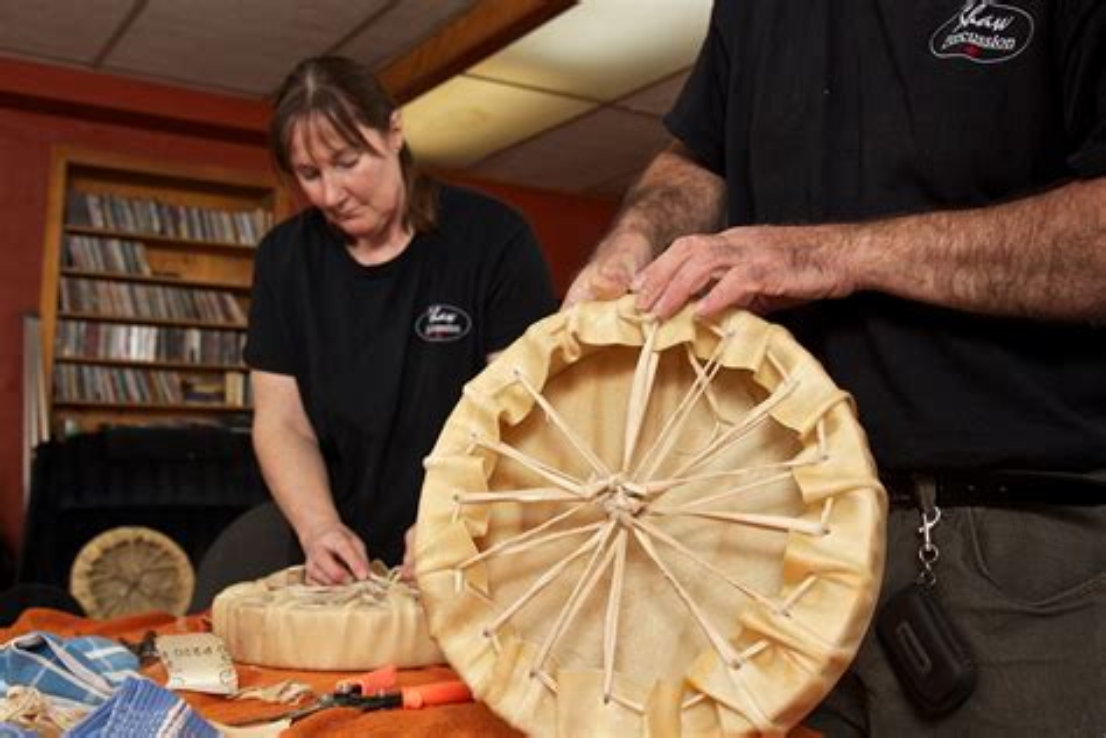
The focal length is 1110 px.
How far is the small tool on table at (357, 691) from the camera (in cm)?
98.5
